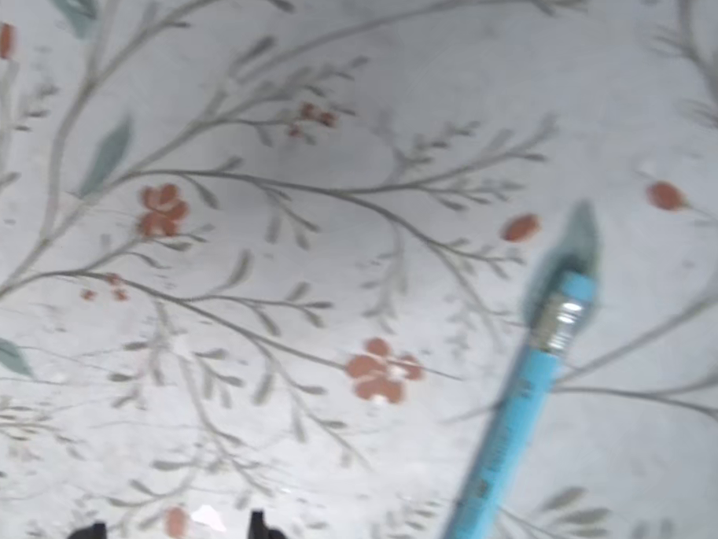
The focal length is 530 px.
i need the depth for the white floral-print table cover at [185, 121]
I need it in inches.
5.6 inches
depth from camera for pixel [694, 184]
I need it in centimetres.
15.7 centimetres
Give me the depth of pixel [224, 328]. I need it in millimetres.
154 millimetres
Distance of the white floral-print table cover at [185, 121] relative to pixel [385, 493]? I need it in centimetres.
11.6 centimetres
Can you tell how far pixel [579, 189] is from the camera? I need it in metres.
0.155 metres
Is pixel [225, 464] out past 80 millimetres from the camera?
Yep
